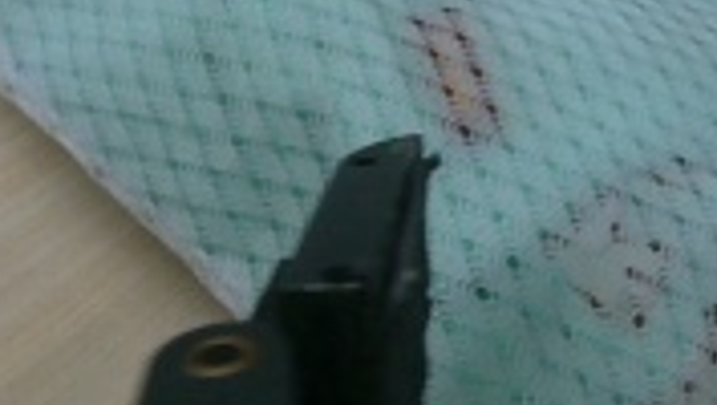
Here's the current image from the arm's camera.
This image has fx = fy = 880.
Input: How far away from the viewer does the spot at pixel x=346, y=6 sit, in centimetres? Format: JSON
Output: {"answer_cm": 18.1}
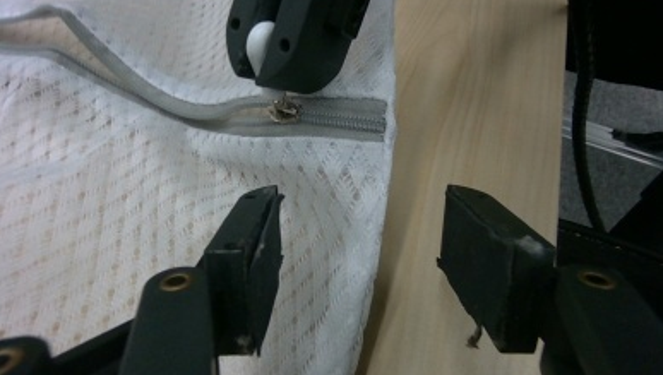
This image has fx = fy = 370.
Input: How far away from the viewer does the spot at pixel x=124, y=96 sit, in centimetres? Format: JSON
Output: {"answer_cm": 15.7}
